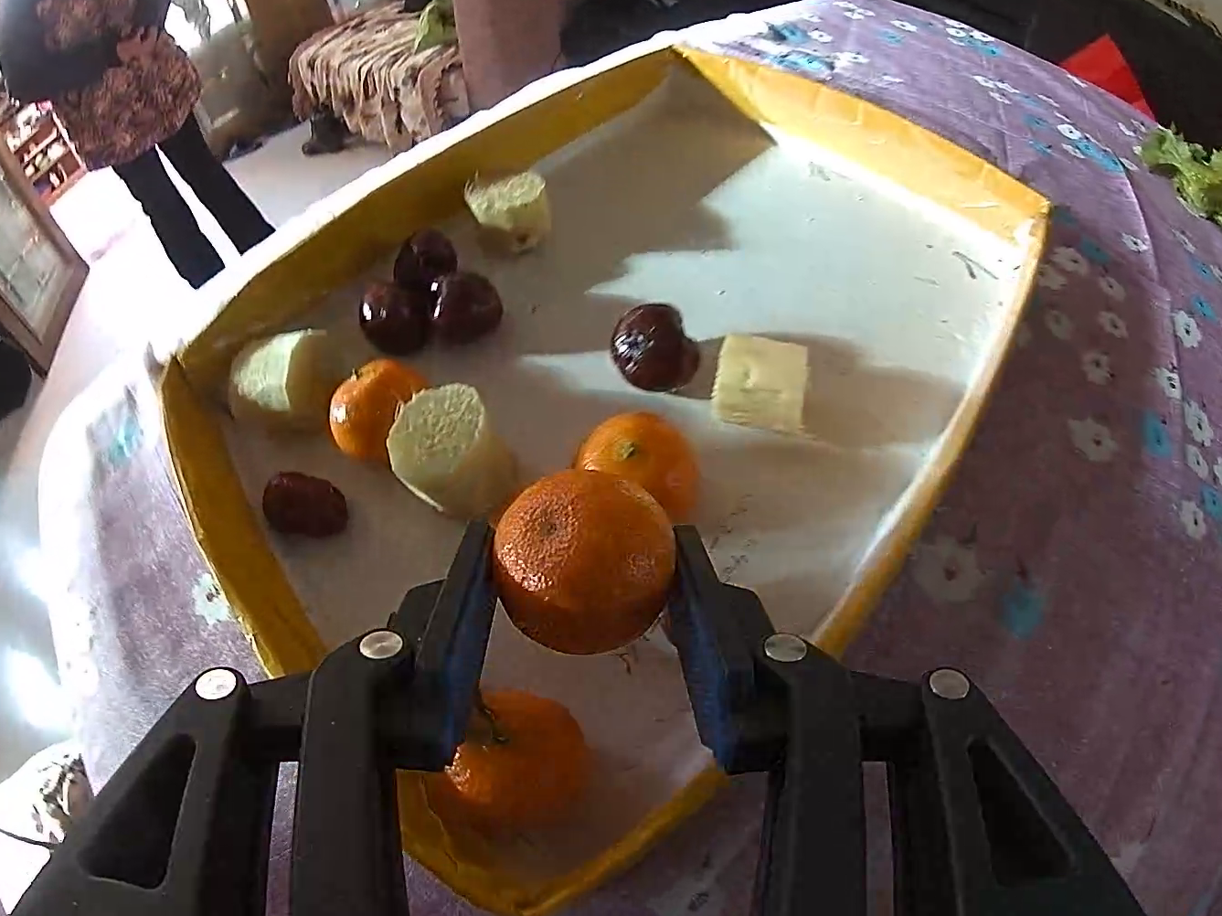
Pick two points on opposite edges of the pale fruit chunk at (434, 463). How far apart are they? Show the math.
Actual size ≈ 2.9 cm
Edges: (403, 481), (493, 432)
Size in the image = √((493 - 403)² + (481 - 432)²) = 102 px
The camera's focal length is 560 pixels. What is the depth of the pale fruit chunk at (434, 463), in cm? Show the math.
Distance from the camera = focal length × actual size / size in the image = 560 × 2.9 / 102 = 15.9 cm
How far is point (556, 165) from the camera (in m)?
0.274
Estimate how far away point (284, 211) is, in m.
1.808
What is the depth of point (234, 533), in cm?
14.7
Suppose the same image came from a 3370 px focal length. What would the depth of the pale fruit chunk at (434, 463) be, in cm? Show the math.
Distance from the camera = focal length × actual size / size in the image = 3370 × 2.9 / 102 = 95.8 cm
